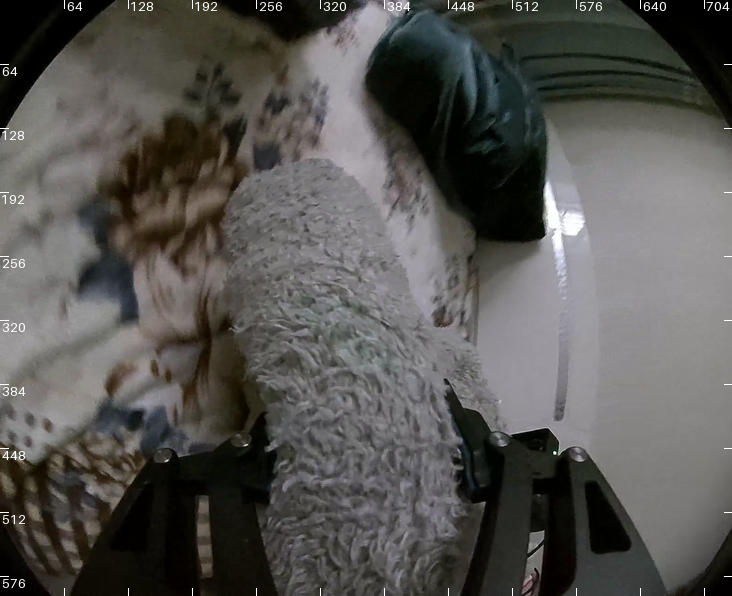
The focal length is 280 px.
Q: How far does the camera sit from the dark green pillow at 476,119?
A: about 48.3cm
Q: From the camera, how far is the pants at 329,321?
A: about 9.5cm
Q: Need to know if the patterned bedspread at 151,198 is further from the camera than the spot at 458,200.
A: no
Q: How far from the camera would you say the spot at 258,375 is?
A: about 9.1cm
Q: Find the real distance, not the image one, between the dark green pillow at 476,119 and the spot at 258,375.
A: about 66.2cm
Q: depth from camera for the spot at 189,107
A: about 16.0cm
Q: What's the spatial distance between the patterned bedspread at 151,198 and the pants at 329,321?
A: about 19.0cm
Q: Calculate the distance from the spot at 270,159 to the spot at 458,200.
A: about 54.8cm
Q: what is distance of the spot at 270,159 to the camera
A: about 24.9cm
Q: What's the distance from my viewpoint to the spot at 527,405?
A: about 78.8cm
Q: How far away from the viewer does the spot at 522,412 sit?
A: about 78.8cm
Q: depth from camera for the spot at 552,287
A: about 85.3cm
